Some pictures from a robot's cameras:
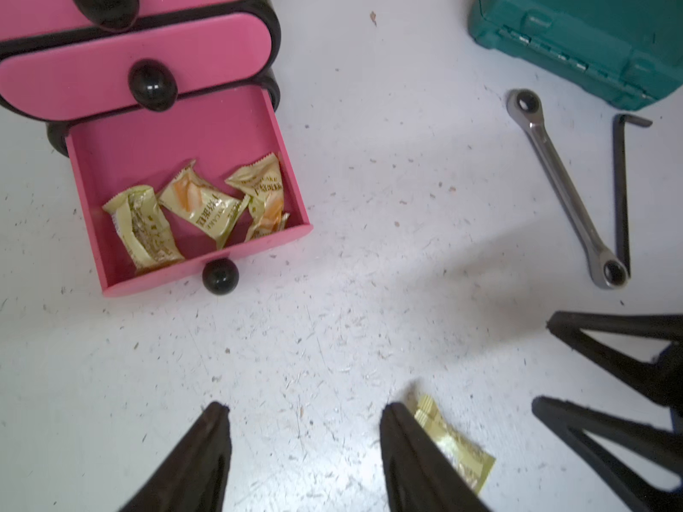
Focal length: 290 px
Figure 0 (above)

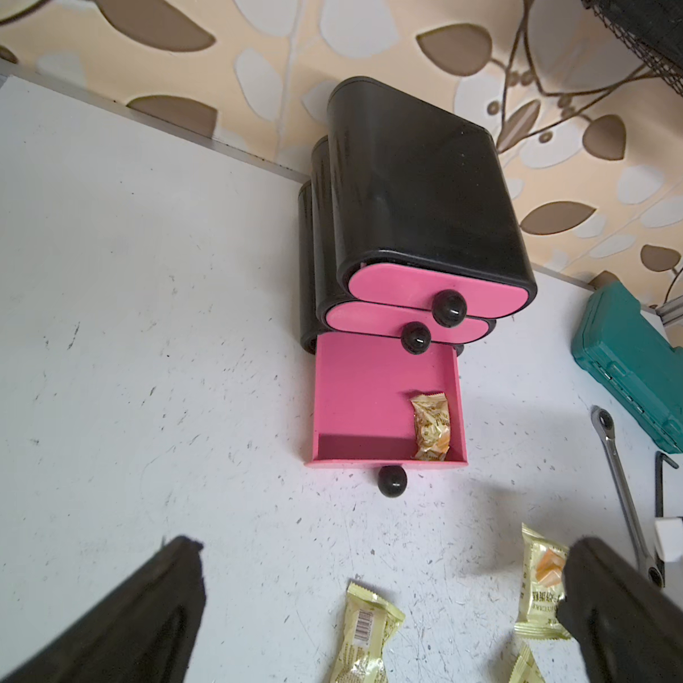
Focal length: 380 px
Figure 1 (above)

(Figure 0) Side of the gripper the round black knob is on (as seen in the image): left
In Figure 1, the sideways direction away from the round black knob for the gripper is left.
